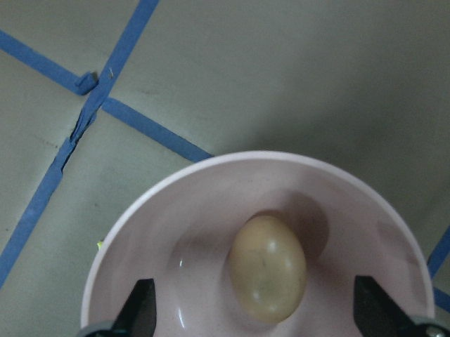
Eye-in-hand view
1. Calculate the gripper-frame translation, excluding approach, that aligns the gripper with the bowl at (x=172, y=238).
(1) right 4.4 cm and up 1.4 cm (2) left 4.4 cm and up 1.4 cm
(2)
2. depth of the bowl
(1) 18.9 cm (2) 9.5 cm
(1)
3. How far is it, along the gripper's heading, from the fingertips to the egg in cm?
1.0 cm.
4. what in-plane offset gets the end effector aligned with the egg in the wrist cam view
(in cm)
Right 0.8 cm and up 1.1 cm.
